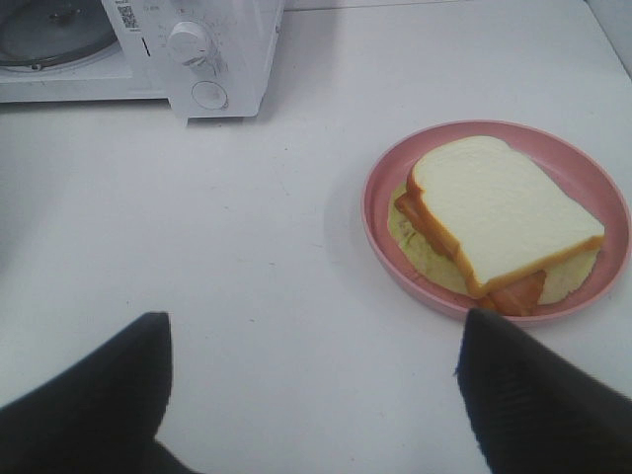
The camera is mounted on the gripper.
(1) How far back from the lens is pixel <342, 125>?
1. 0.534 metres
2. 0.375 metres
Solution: 1
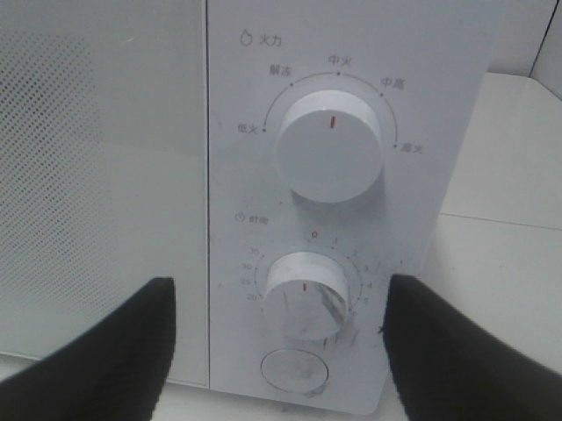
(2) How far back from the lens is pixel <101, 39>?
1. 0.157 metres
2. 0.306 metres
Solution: 1
